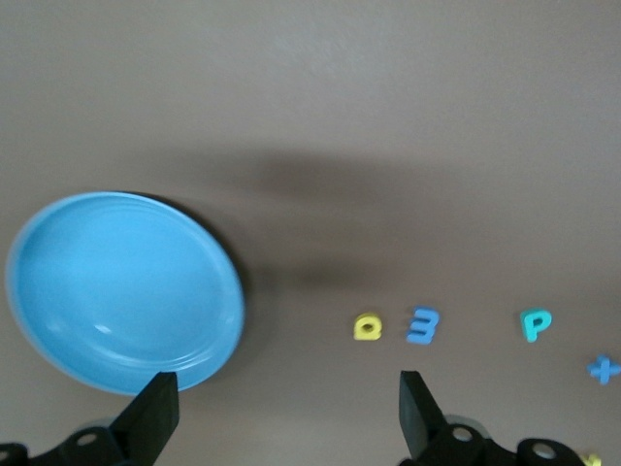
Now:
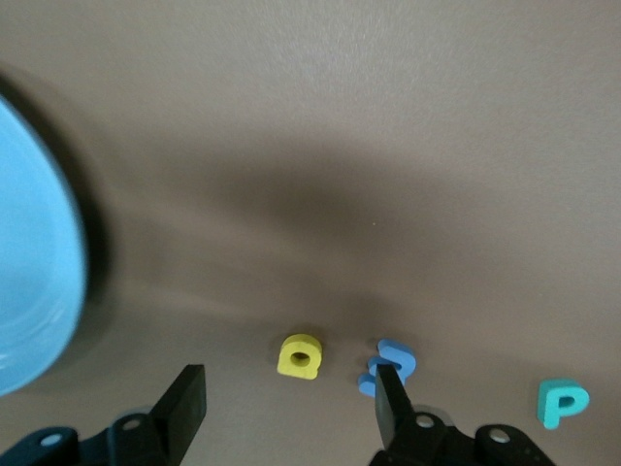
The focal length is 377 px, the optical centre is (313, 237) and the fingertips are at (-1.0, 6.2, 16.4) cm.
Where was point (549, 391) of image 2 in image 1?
[525, 317]
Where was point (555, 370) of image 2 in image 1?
[526, 303]
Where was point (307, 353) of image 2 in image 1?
[371, 324]
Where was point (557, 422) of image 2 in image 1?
[535, 336]
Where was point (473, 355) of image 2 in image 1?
[474, 304]
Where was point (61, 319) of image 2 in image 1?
[234, 320]
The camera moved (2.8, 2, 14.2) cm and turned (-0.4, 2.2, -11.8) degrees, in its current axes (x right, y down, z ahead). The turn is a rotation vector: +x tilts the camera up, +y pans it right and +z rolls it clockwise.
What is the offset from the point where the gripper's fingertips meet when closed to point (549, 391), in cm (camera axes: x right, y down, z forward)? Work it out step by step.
Match in image 1: (525, 317)
Lens distortion: small
Without the rotation = (525, 317) rotated by (0.4, -2.2, 11.8) degrees = (486, 352)
Shift in x = 486 - 549 = -63 px
Pixels from centre = 486 - 313 = 173 px
Depth = (focal length · move right - pixels from centre · move ahead) / shift = (377 · 2.8 - 173 · 14.2) / (-63) = (1055.6 - 2456.6) / (-63) = -1401 / (-63) = 22.2 cm
Right of the camera ≈ 14.1 cm
Down from the camera ≈ 9.2 cm
Offset = (right, down, depth) - fingertips = (14.1, 9.2, 22.2) - (-1.0, 6.2, 16.4) = (15.1, 3.0, 5.8) cm
Would the fingertips close on that exact spot? no
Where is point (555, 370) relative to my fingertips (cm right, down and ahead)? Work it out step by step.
Match in image 1: (526, 303)
Lens distortion: small
Without the rotation = (526, 303) rotated by (0.4, -2.2, 11.8) degrees = (490, 339)
Shift in x = 490 - 555 = -65 px
Pixels from centre = 490 - 313 = 177 px
Depth = (focal length · move right - pixels from centre · move ahead) / shift = (377 · 2.8 - 177 · 14.2) / (-65) = (1055.6 - 2513.4) / (-65) = -1457.8 / (-65) = 22.4 cm
Right of the camera ≈ 14.6 cm
Down from the camera ≈ 8.0 cm
Offset = (right, down, depth) - fingertips = (14.6, 8.0, 22.4) - (-1.0, 6.2, 16.4) = (15.6, 1.8, 6.0) cm
Would the fingertips close on that exact spot? no
